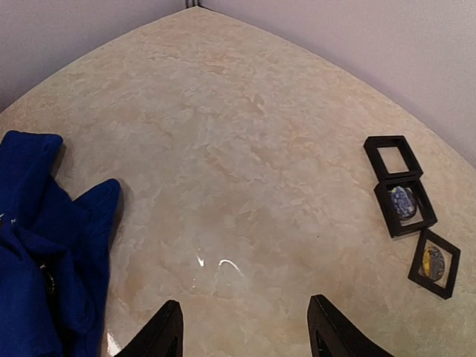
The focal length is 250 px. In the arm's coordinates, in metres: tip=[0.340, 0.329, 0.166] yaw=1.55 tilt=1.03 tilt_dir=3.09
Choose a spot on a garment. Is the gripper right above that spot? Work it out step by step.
Garment: pixel (58, 233)
Where the gripper would land: (235, 321)
Error right in the image ≈ -0.218 m
Error up in the image ≈ 0.079 m
Image right, in the arm's axes = (cos(yaw), sin(yaw)) = (cos(1.55), sin(1.55)) = (0.021, 1.000)
Image up, in the arm's axes = (-sin(yaw), cos(yaw)) = (-1.000, 0.021)
Move = error right × image right + error up × image up = -0.218 × (0.021, 1.000) + 0.079 × (-1.000, 0.021) = (-0.084, -0.216) m
Target = tip + move = (0.340, 0.329) + (-0.084, -0.216) = (0.256, 0.113) m
Length of the move = √((-0.084)² + (-0.216)²) = 0.232 m
Lined up (within 0.02 m)? 0.232 ≥ 0.02, so no
